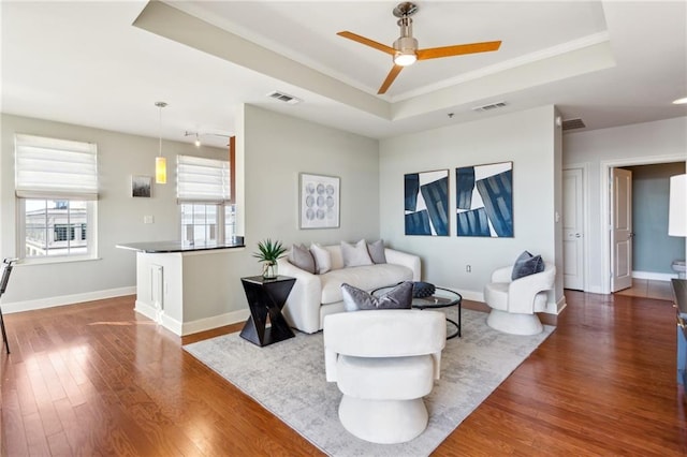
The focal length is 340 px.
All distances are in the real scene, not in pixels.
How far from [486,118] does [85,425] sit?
17.4 feet

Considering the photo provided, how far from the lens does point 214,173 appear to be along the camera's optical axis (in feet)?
21.9

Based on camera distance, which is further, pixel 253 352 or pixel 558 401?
pixel 253 352

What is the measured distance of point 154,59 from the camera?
3.01m

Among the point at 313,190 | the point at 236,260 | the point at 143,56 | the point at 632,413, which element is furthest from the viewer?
the point at 313,190

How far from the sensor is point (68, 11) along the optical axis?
7.55 feet

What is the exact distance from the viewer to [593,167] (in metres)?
5.46

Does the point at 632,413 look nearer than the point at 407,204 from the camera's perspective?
Yes

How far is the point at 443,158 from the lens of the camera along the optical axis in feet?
17.5

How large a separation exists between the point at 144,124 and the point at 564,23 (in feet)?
17.7

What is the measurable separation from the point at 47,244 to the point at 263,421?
4858 millimetres

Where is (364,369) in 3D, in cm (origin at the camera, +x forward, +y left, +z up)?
(187, -11, -77)

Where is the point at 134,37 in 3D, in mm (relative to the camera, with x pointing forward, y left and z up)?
(2631, 1609, 1477)

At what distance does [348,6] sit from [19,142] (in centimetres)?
483

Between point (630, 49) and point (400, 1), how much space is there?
6.48 feet

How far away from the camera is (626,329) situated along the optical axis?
3725 mm

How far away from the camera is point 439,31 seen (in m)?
3.14

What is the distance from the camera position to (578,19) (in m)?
2.95

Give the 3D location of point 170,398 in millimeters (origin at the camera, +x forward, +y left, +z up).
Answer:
(2400, 1219, -1197)

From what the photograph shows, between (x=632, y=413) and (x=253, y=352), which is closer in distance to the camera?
(x=632, y=413)

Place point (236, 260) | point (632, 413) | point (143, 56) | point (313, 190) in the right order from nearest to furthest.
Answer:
point (632, 413), point (143, 56), point (236, 260), point (313, 190)

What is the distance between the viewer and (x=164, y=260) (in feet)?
13.1

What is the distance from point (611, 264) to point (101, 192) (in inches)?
317
